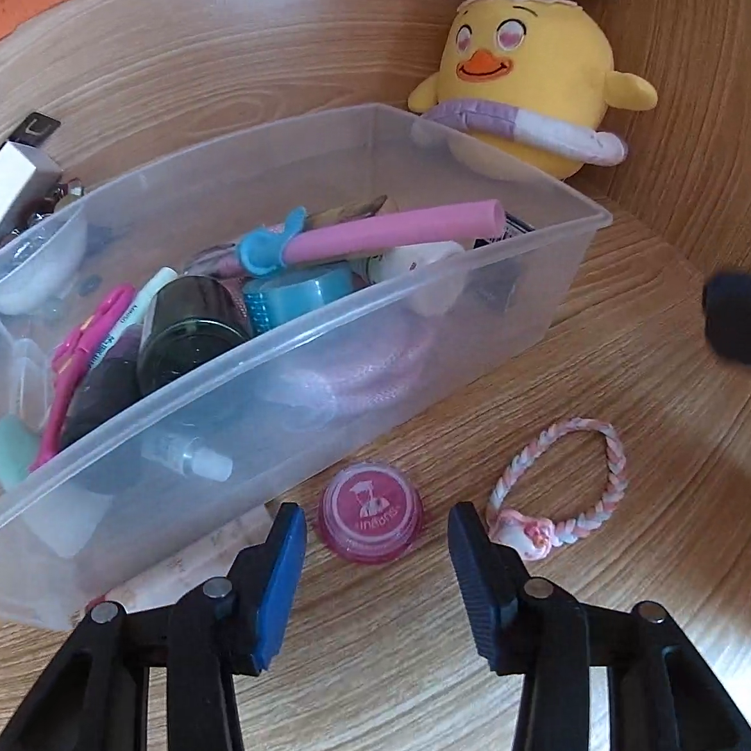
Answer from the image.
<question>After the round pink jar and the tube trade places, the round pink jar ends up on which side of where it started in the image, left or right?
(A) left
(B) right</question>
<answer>A</answer>
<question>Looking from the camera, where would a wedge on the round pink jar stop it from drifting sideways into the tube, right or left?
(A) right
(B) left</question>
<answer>B</answer>
